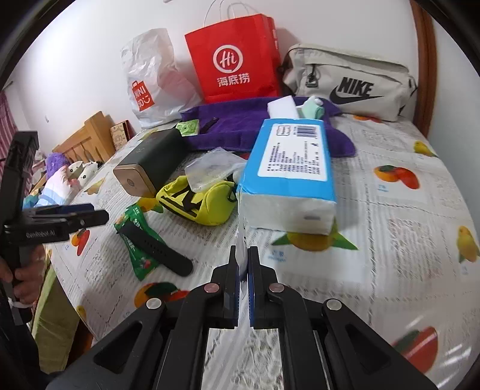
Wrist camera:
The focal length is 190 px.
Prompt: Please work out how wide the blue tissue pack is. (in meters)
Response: 0.084 m

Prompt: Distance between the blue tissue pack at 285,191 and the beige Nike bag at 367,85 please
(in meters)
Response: 0.400 m

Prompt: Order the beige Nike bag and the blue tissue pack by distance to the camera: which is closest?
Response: the blue tissue pack

